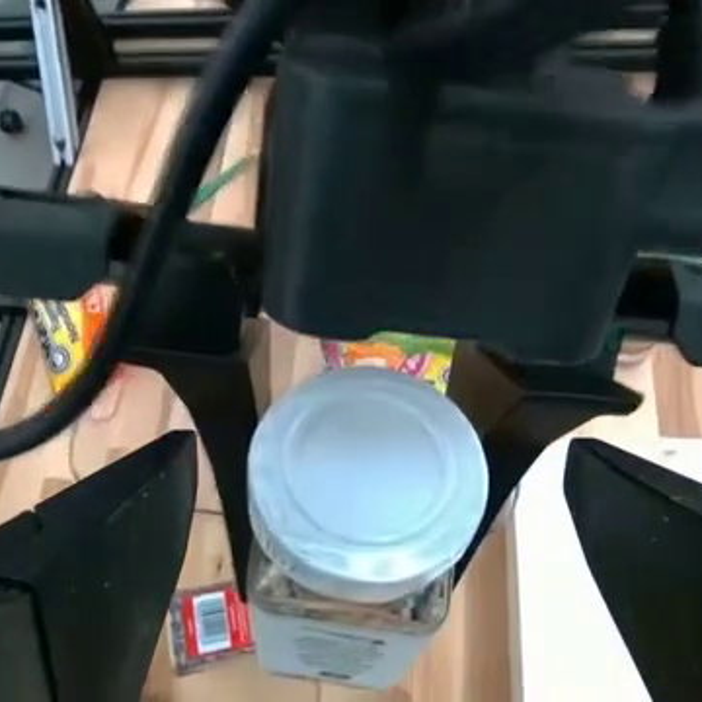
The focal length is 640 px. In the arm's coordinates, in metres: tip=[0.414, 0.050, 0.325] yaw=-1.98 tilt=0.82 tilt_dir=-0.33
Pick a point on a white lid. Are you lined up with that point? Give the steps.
White lid: at (367, 478)
Where the gripper would land if lowered straight down: (388, 471)
Error right in the image ~ -0.004 m
Error up in the image ~ -0.002 m
Image right, in the arm's axes = (cos(yaw), sin(yaw)) = (cos(-1.98), sin(-1.98)) = (-0.398, -0.917)
Image up, in the arm's axes = (-sin(yaw), cos(yaw)) = (0.917, -0.398)
Move = error right * image right + error up * image up = -0.004 * (-0.398, -0.917) + (-0.002) * (0.917, -0.398) = (0.000, 0.004) m
New position = tip + move = (0.414, 0.050) + (0.000, 0.004) = (0.414, 0.054) m
Distance to move = sqrt(0.000**2 + 0.004**2) = 0.004 m
Lined up (within 0.02 m)? 0.004 < 0.02, so yes
